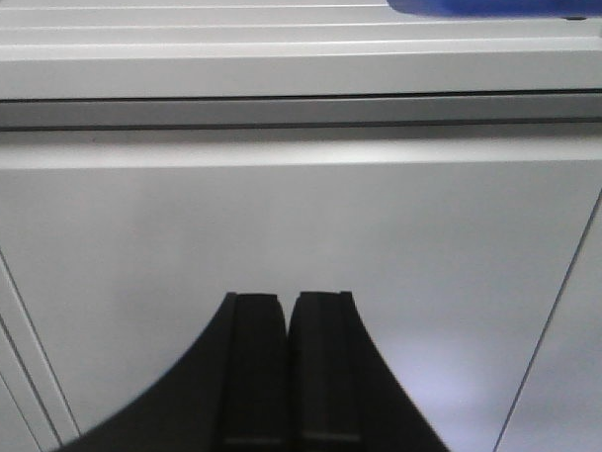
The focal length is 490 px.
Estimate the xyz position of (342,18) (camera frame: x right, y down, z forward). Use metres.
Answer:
(0.027, -0.133, 0.309)

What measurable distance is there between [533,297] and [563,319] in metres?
0.044

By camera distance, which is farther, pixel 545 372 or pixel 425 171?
pixel 545 372

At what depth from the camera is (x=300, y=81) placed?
284 millimetres

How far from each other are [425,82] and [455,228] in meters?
0.118

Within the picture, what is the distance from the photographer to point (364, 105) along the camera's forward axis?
0.977ft

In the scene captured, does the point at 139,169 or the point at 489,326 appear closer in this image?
the point at 139,169

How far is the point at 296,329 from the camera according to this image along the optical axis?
96 millimetres

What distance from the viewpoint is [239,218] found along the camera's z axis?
1.145 ft

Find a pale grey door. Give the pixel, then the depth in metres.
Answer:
[301,213], 0.347 metres

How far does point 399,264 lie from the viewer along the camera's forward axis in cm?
37.8

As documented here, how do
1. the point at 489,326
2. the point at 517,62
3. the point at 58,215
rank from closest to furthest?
1. the point at 517,62
2. the point at 58,215
3. the point at 489,326

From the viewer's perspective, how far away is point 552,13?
0.305 m

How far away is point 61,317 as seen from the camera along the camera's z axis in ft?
1.345

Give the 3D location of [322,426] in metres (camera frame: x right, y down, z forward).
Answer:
(0.003, 0.029, 0.072)

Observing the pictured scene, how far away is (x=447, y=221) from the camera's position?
353 millimetres

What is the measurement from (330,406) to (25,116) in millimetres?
301

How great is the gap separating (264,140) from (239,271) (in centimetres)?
11.3
